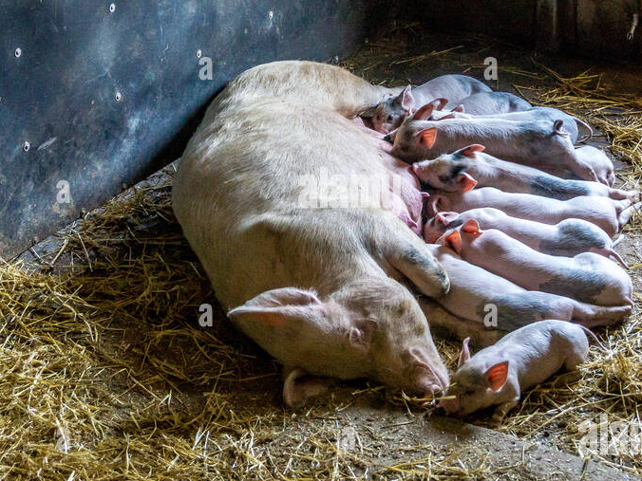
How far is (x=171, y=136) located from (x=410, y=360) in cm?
210

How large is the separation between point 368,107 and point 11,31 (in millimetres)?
1777

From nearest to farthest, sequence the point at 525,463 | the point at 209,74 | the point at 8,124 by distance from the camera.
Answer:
1. the point at 525,463
2. the point at 8,124
3. the point at 209,74

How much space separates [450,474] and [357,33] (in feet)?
12.4

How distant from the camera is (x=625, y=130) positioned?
6649mm

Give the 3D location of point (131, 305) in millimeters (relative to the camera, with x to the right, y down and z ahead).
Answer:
(-737, 251, 5349)

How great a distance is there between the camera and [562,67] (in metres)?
7.46

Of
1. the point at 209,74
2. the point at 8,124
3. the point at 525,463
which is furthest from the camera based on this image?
the point at 209,74

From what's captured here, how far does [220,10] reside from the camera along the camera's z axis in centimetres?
636

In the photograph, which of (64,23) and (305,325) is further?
(64,23)

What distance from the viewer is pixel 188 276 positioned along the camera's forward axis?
550 centimetres

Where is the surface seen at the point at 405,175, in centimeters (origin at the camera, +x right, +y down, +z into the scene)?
(35, -27, 569)

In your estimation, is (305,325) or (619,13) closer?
(305,325)

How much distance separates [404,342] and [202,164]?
135cm

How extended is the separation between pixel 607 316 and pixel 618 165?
1.52 m

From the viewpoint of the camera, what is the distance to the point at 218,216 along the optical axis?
5240 millimetres

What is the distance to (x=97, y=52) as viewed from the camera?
573 centimetres

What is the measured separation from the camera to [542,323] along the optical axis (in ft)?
15.5

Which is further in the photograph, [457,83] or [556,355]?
[457,83]

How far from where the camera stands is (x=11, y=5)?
5258mm

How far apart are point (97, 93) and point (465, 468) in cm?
245

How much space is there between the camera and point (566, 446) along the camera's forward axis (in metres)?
4.46

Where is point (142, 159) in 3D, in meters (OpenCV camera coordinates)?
(-0.80, -0.36, 6.16)
